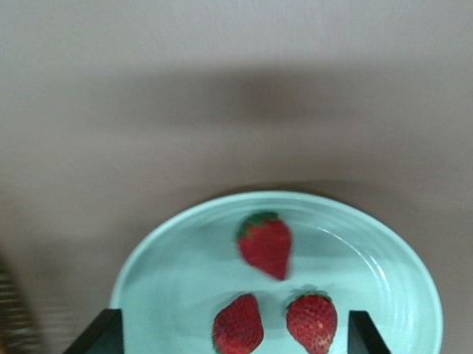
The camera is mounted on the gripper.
> L/R offset to the pale mint-green plate @ column 169, row 278 from the tips?
left by 2 inches
> i need the depth for the pale mint-green plate @ column 169, row 278
9 inches
